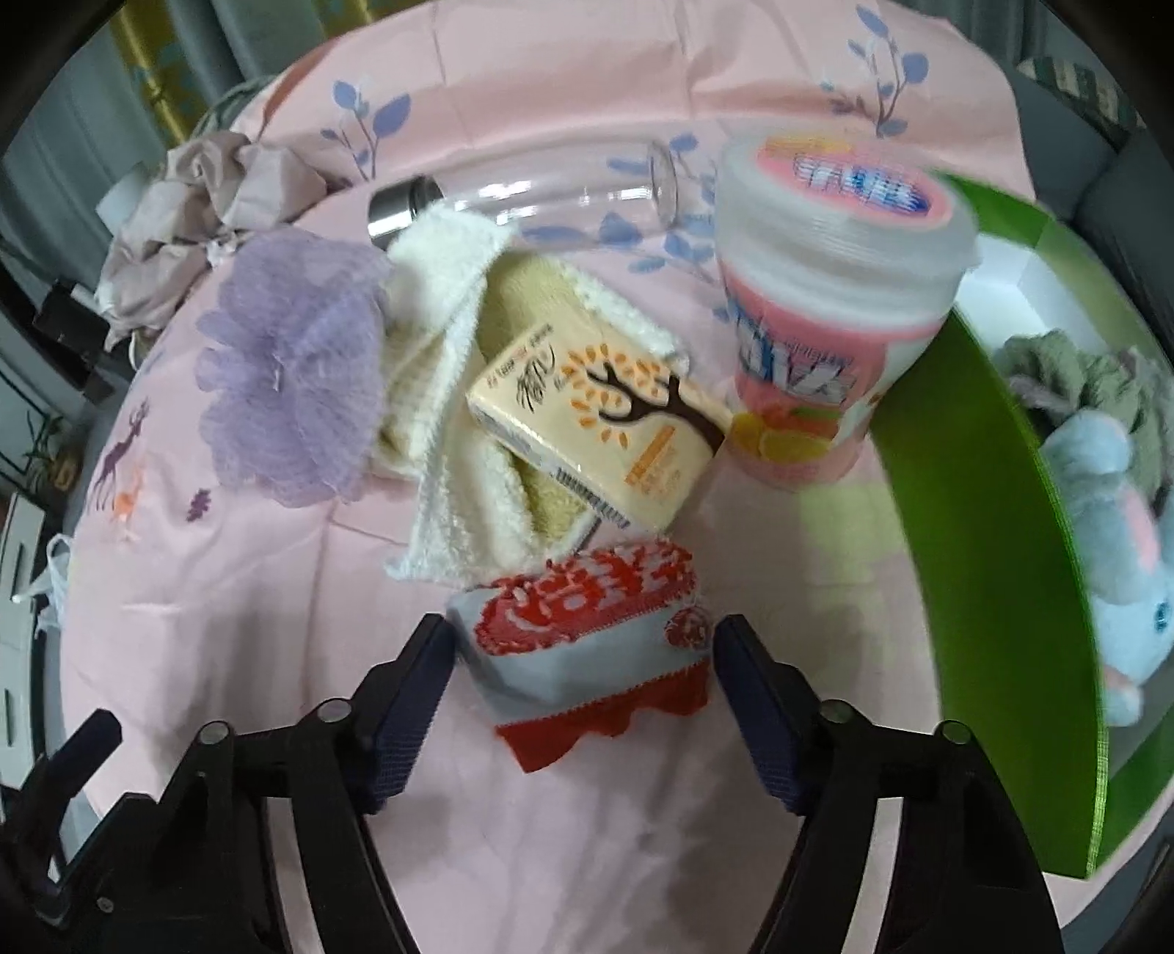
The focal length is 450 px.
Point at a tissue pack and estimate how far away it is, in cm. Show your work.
Location: (602, 425)
Edges: (506, 345), (696, 485)
Span in pixels = sqrt((696 - 506)^2 + (485 - 345)^2) = 236 px
Physical span: about 7.3 cm
Distance from the camera = focal length * physical span / span in pixels = 450 * 7.3 / 236 = 13.9 cm
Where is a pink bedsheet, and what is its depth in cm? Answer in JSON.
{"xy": [219, 624], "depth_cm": 16.0}
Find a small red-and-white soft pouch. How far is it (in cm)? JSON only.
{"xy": [587, 624], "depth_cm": 10.4}
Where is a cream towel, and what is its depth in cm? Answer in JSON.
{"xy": [456, 470], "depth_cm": 13.2}
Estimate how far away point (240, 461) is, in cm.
14.8
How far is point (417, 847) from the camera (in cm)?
11.2
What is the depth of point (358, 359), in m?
0.127
